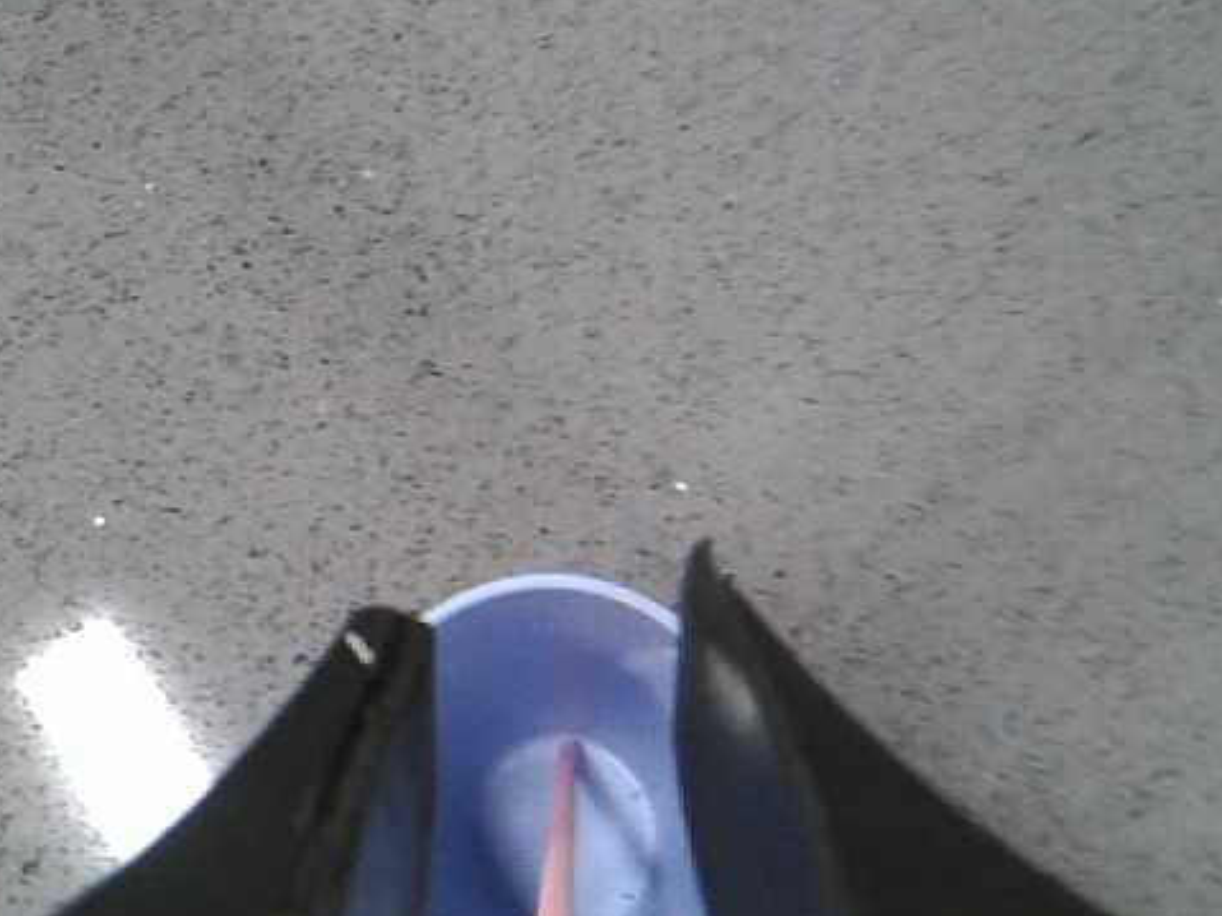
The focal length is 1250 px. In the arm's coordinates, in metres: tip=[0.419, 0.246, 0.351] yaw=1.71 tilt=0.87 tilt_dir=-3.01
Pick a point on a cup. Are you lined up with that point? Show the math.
Cup: at (485, 746)
Going straight down, the gripper lands at: (553, 890)
Gap right in the picture ≈ -0.015 m
Gap up in the picture ≈ 0.036 m
Picture right, in the arm's axes = (cos(yaw), sin(yaw)) = (cos(1.71), sin(1.71)) = (-0.139, 0.990)
Picture up, in the arm's axes = (-sin(yaw), cos(yaw)) = (-0.990, -0.139)
Move = gap right × picture right + gap up × picture up = -0.015 × (-0.139, 0.990) + 0.036 × (-0.990, -0.139) = (-0.034, -0.020) m
New position = tip + move = (0.419, 0.246) + (-0.034, -0.020) = (0.385, 0.226) m
Distance to move = √((-0.034)² + (-0.020)²) = 0.039 m
Lined up (within 0.02 m)? 0.039 ≥ 0.02, so no
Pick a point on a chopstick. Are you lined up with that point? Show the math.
Chopstick: at (557, 866)
Going straight down, the gripper lands at: (553, 890)
Gap right in the picture ≈ 0.001 m
Gap up in the picture ≈ 0.007 m
Picture right, in the arm's axes = (cos(yaw), sin(yaw)) = (cos(1.71), sin(1.71)) = (-0.139, 0.990)
Picture up, in the arm's axes = (-sin(yaw), cos(yaw)) = (-0.990, -0.139)
Move = gap right × picture right + gap up × picture up = 0.001 × (-0.139, 0.990) + 0.007 × (-0.990, -0.139) = (-0.007, 0.000) m
New position = tip + move = (0.419, 0.246) + (-0.007, 0.000) = (0.412, 0.246) m
Distance to move = √((-0.007)² + 0.000²) = 0.007 m
Lined up (within 0.02 m)? 0.007 < 0.02, so yes
